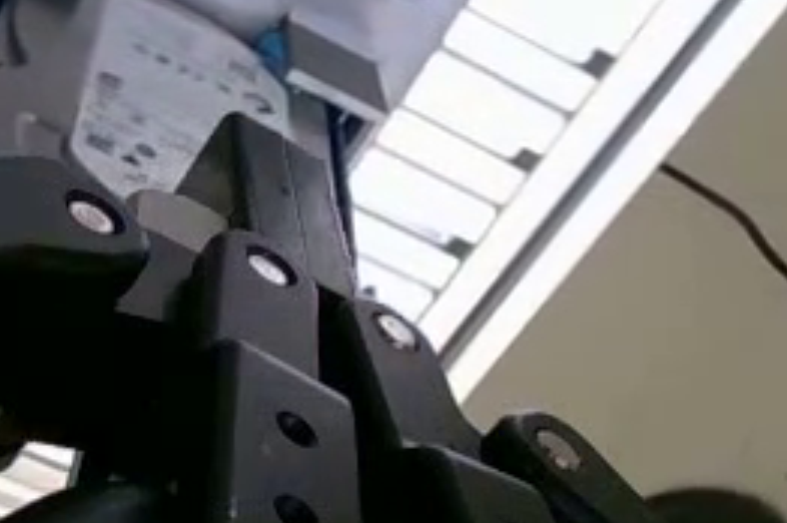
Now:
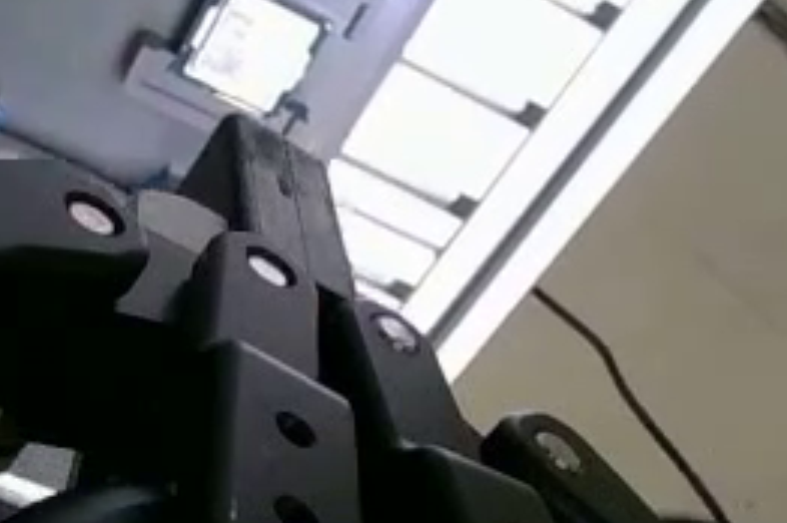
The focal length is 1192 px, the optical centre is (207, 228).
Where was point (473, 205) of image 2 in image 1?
[608, 63]
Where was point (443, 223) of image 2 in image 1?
[575, 84]
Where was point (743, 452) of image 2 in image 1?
[784, 423]
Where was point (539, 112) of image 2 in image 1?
out of view
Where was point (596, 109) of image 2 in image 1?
out of view
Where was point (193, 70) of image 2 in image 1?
out of view
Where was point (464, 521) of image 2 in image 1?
on the gripper
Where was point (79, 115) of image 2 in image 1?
out of view
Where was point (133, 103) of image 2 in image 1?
out of view
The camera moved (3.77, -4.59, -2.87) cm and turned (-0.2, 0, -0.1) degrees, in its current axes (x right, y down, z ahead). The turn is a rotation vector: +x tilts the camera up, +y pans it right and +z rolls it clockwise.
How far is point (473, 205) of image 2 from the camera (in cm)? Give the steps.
Same point in image 1: (608, 63)
Lens distortion: small
Corrected for the turn = (608, 63) rotated by (0.2, 0, 0.1) degrees = (608, 59)
Parallax in y = 59 - 205 = -146 px
Pixels from centre = 59 - 228 = -169 px
Depth = (focal length * move down - pixels from centre * move ahead) / parallax = (1192 * (-4.59) - (-169) * (-2.87)) / (-146) = (-5471.28 - 485.03) / (-146) = -5956.31 / (-146) = 40.8 cm
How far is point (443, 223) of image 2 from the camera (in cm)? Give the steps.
Same point in image 1: (575, 84)
Lens distortion: small
Corrected for the turn = (575, 84) rotated by (0.2, 0, 0.1) degrees = (575, 80)
Parallax in y = 80 - 223 = -143 px
Pixels from centre = 80 - 228 = -148 px
Depth = (focal length * move down - pixels from centre * move ahead) / parallax = (1192 * (-4.59) - (-148) * (-2.87)) / (-143) = (-5471.28 - 424.76) / (-143) = -5896.04 / (-143) = 41.2 cm
